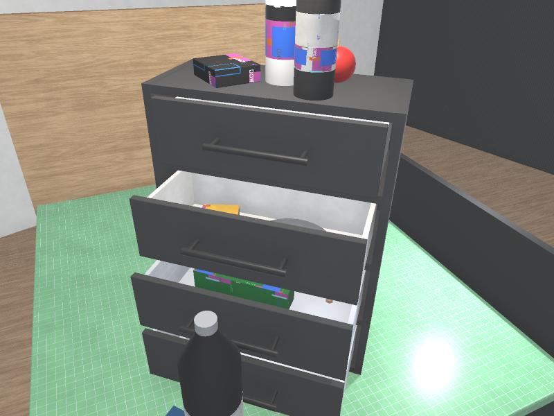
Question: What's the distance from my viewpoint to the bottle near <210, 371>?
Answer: 57.7 centimetres

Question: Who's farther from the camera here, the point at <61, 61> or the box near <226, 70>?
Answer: the point at <61, 61>

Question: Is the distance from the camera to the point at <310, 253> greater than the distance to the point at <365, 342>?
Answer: no

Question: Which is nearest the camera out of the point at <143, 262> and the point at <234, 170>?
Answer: the point at <234, 170>

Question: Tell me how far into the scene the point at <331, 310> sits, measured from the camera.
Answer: 81.9 centimetres

